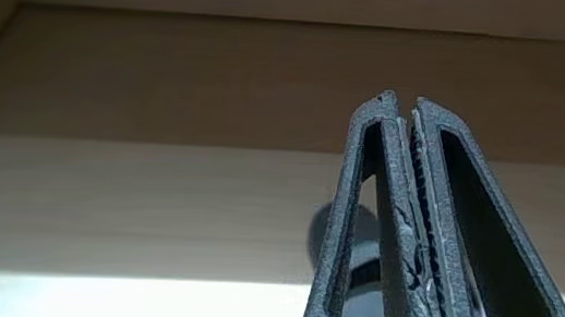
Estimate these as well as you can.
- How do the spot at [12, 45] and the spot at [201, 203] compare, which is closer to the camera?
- the spot at [201, 203]
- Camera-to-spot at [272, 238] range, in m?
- about 0.988 meters
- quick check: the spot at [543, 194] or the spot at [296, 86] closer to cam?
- the spot at [543, 194]
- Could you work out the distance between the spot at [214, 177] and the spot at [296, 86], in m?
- about 0.261 meters
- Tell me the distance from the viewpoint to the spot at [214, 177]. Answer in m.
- about 1.076 meters
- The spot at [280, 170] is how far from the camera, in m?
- about 1.087 meters
